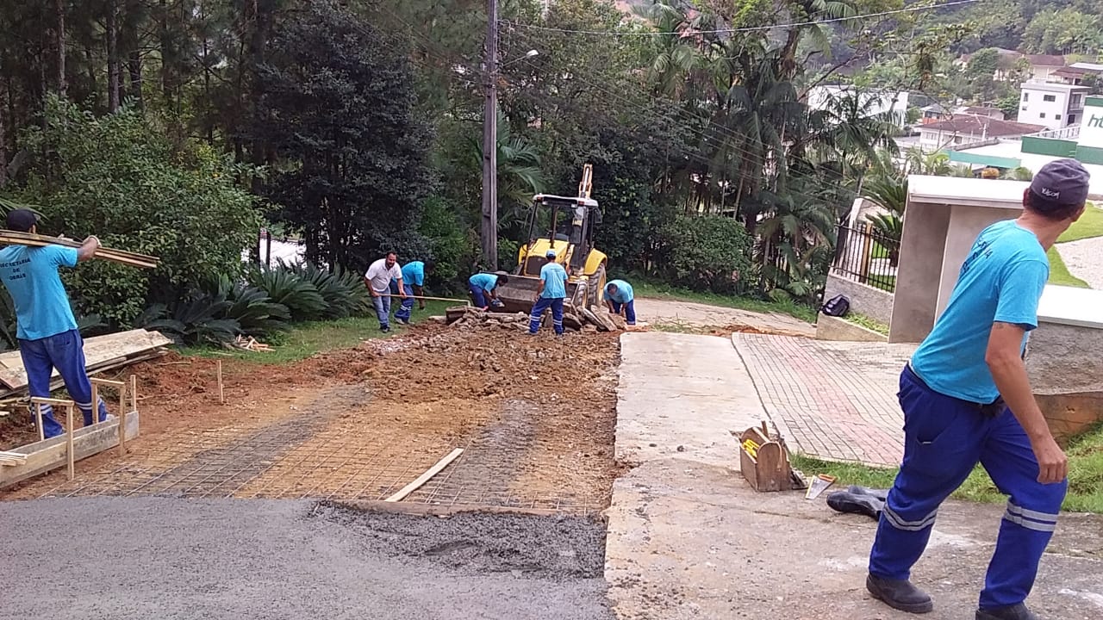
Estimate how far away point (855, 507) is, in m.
4.797
